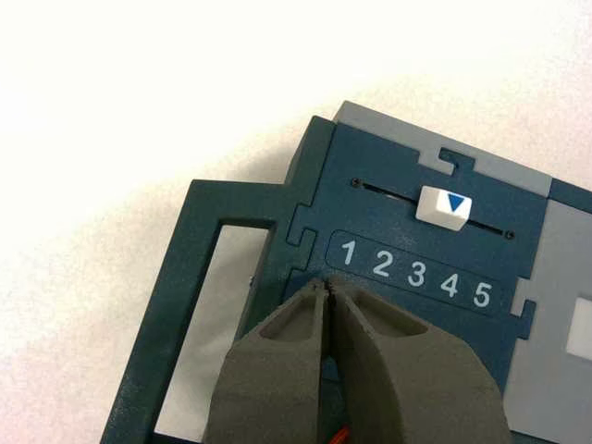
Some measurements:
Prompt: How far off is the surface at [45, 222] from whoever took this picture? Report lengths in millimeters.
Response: 228 mm.

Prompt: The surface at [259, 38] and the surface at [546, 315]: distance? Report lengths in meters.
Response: 0.220 m.

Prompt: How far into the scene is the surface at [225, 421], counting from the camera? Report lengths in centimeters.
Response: 6.9 cm.

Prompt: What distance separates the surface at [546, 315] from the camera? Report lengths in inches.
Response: 6.6 in.

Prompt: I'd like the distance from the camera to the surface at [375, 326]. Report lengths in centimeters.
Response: 9.7 cm.

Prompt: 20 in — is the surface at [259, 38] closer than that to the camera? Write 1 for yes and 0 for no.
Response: 1

